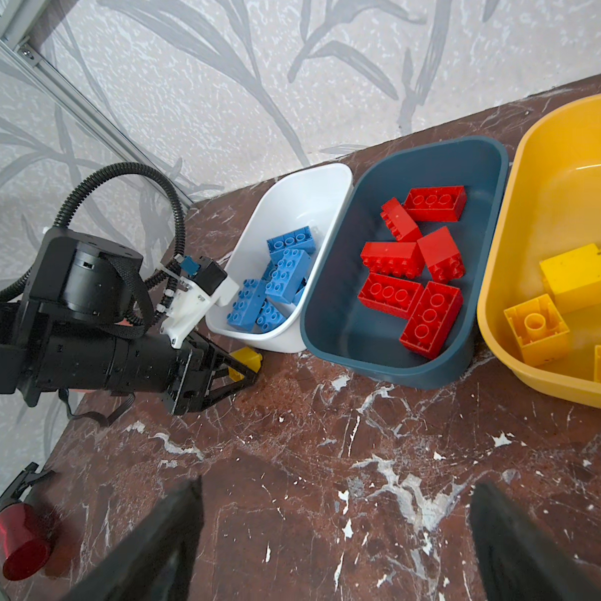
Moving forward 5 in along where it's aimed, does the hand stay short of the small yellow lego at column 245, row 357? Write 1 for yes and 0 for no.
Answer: 1
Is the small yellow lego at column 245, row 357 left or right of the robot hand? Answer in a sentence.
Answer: Horizontally, the small yellow lego at column 245, row 357 is offset from the gripper to the left.
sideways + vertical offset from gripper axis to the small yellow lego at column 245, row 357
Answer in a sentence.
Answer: Aligning the claw with the small yellow lego at column 245, row 357 in the gripper's own frame takes 4.3 in to the left and 6.1 in down.
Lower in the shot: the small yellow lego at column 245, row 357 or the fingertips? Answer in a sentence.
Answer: The fingertips are lower in the shot.
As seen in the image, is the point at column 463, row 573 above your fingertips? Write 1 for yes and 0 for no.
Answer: 0.
